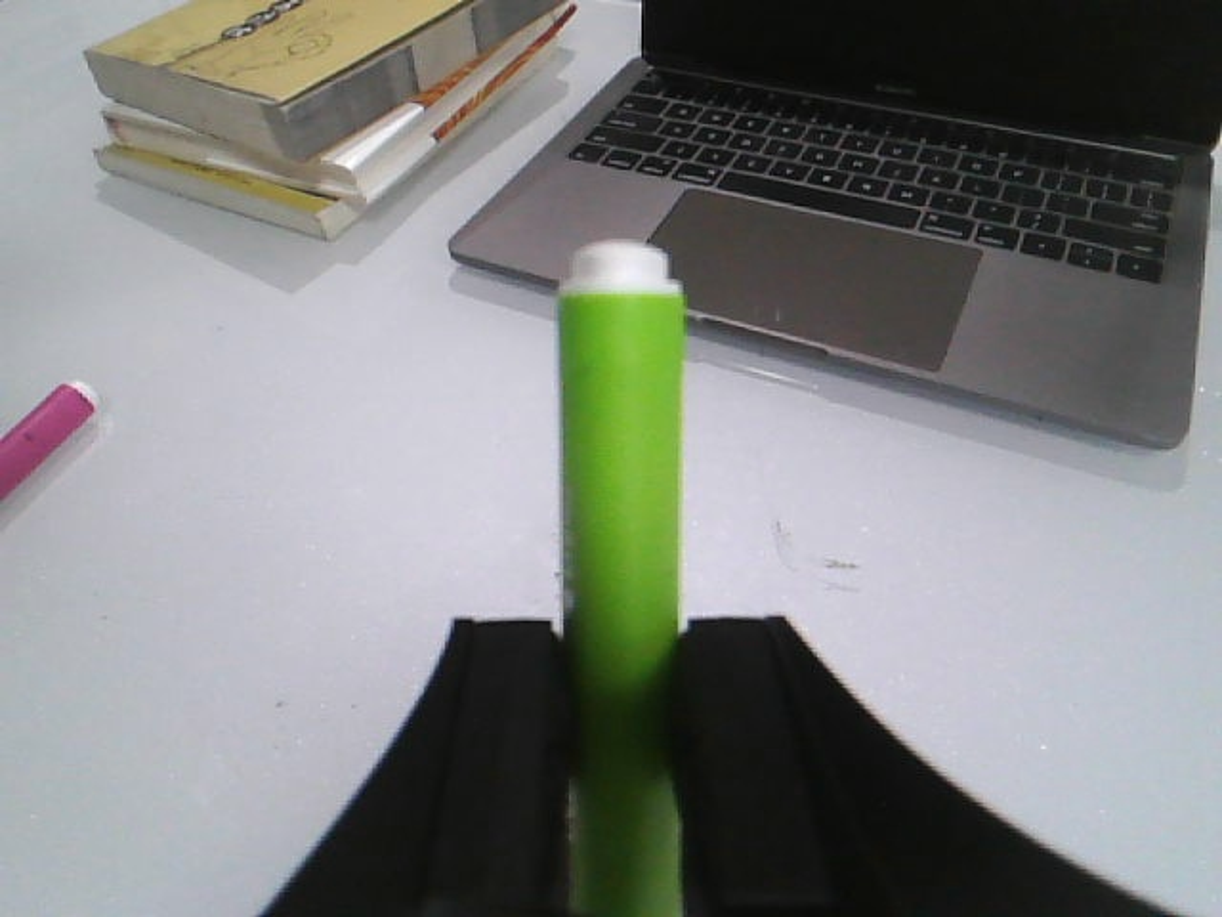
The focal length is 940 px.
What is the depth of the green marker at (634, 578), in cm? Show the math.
Real size: about 1.3 cm
Opposite edges: (566, 578), (678, 578)
Size in pixels = 678 - 566 = 112 px
Depth = focal length * real size / size in pixels = 940 * 1.3 / 112 = 10.9 cm
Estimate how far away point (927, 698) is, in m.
0.273
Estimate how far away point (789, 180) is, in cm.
44.7
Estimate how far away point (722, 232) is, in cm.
42.1
